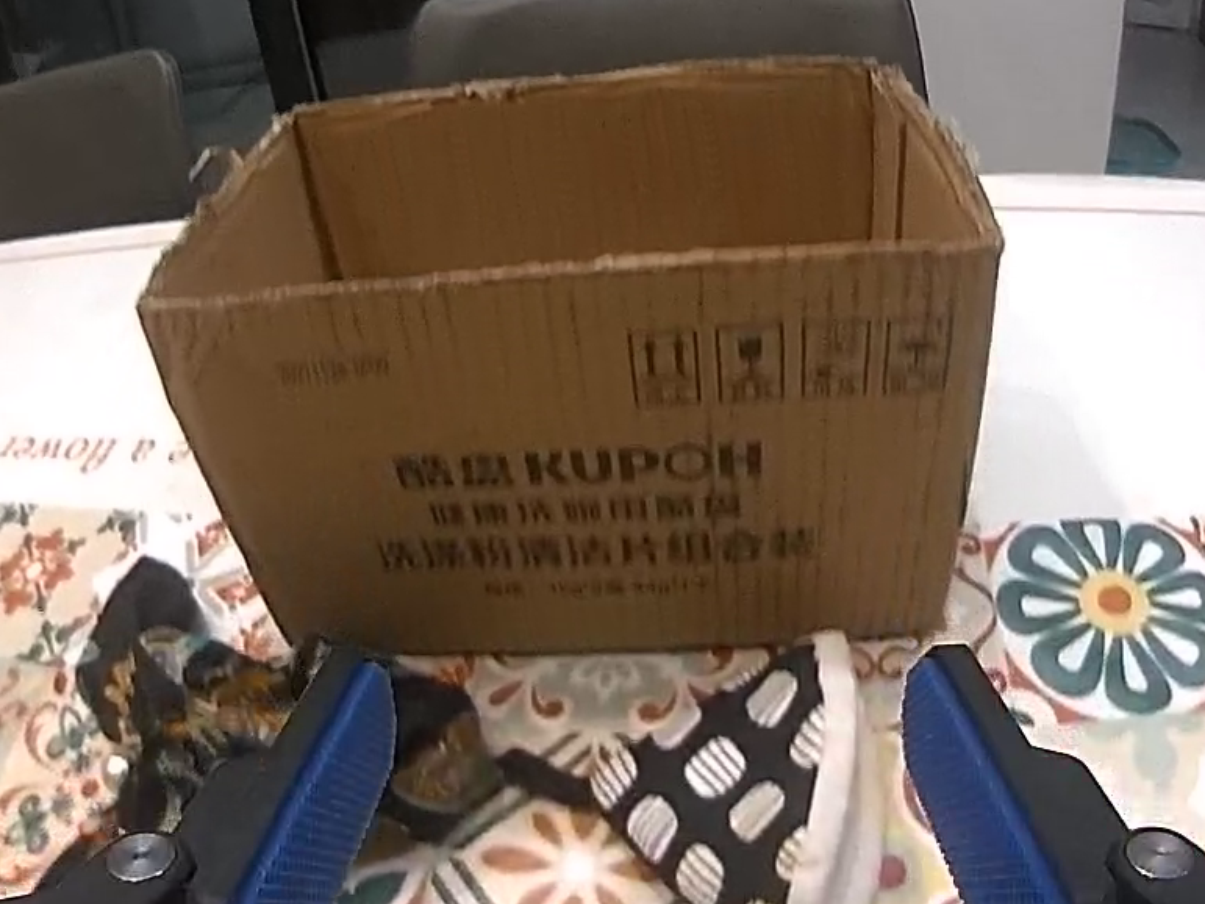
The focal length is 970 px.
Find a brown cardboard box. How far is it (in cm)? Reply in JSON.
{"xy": [586, 427], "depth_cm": 25.3}
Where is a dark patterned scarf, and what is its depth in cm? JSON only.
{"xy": [180, 693], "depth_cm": 26.7}
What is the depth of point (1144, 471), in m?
0.364
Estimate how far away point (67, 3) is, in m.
1.450
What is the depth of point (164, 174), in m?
0.666
